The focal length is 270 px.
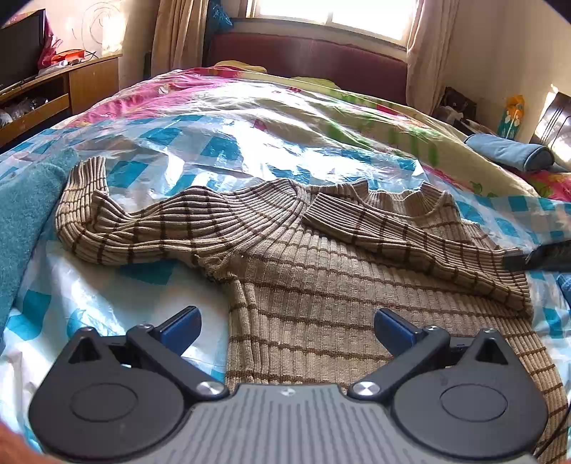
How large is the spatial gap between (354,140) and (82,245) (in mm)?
527

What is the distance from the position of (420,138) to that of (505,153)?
18.39 inches

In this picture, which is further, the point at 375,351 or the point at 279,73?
the point at 279,73

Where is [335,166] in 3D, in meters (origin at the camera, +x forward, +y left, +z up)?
(0.430, -0.080, 0.139)

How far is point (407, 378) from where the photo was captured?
0.07 meters

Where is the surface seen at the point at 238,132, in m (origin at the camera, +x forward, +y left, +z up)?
(0.423, 0.084, 0.200)

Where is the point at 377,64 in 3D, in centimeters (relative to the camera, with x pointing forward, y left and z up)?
(157.2, -67.6, 138.5)

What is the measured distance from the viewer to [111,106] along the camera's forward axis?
0.56 m

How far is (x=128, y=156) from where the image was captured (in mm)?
312

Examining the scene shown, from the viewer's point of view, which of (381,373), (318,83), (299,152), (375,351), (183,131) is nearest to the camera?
(381,373)

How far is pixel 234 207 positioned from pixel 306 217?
3.07 inches

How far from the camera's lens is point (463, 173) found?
1.711 ft

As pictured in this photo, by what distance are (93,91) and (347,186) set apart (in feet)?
4.23

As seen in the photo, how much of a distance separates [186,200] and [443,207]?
1.073ft

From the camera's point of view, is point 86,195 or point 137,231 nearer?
point 137,231

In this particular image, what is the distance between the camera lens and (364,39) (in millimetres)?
1562

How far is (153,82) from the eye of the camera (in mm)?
773

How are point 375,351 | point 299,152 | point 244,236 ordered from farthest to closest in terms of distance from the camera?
point 299,152 > point 244,236 > point 375,351

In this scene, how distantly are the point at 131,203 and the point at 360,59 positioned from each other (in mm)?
2045

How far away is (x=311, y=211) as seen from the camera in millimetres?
297

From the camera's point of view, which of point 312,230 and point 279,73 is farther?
point 279,73

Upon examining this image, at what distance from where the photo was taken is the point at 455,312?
222 millimetres

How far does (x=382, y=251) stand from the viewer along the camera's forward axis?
26.7 cm
